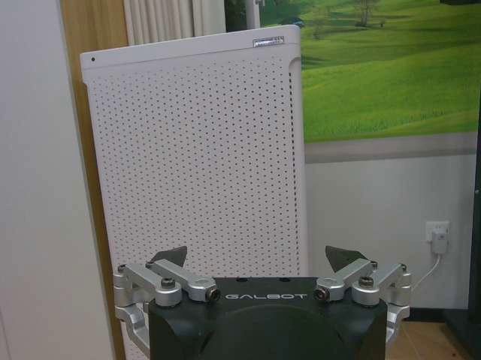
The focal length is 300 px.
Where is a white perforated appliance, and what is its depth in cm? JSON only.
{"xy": [198, 115], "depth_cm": 71.3}
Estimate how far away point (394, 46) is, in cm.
105.7
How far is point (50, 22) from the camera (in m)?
0.76
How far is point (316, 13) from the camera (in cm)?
108.1
